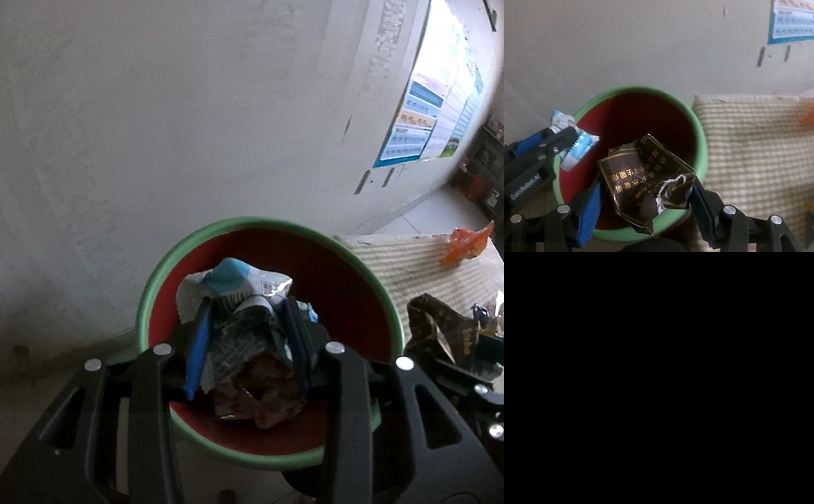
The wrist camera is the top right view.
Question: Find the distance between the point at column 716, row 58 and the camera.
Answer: About 449 mm.

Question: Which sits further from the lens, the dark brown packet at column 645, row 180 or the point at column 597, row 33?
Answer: The point at column 597, row 33.

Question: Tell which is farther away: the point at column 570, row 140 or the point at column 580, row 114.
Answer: The point at column 580, row 114.

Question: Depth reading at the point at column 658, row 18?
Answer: About 317 mm.

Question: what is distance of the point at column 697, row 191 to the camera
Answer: About 94 mm.

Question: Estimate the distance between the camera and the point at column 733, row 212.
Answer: About 71 mm.

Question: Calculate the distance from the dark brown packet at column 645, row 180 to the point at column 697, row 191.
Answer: About 36 mm.

